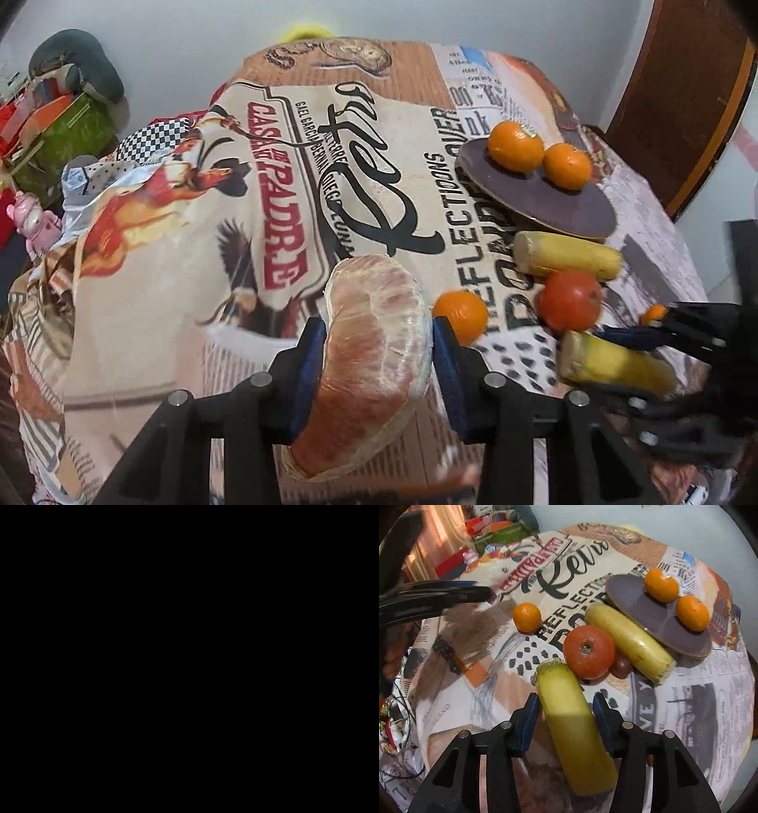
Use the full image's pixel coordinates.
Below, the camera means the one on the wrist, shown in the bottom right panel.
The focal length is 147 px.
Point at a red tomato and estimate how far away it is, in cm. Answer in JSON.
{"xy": [588, 652], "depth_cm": 11.5}
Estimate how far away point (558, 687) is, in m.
0.11
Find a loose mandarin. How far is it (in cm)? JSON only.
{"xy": [527, 617], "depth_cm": 16.1}
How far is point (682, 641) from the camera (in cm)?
15.0
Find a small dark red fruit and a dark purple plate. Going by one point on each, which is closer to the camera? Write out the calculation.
Small dark red fruit: at (621, 667), depth ≈ 13.5 cm
Dark purple plate: at (644, 604), depth ≈ 19.4 cm
Comparison: 13.5 < 19.4
Answer: small dark red fruit
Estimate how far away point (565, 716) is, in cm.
9.5
